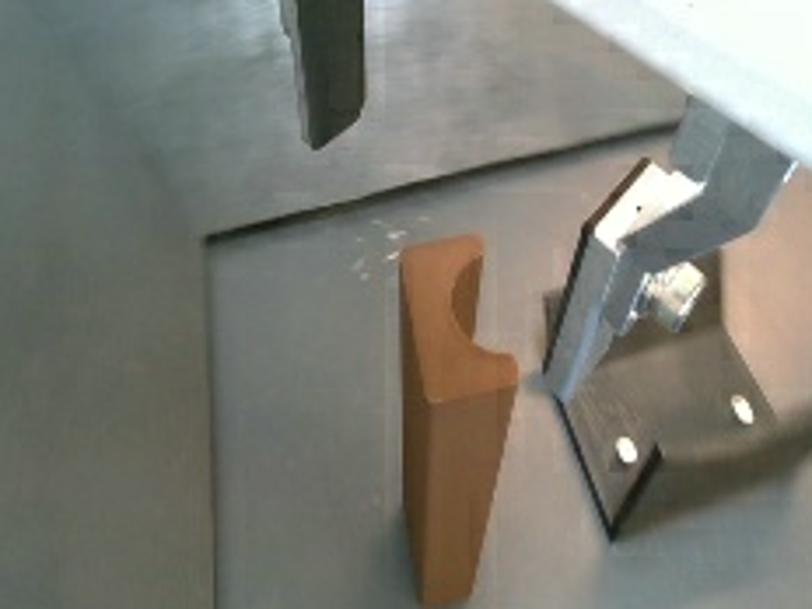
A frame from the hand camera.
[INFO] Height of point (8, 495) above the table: 8.1 cm.
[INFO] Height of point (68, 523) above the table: 6.2 cm.
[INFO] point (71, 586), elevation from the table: 6.0 cm.
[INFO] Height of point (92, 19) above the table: 9.2 cm.
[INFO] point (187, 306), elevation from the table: 1.8 cm.
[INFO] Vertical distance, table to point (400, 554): 0.0 cm.
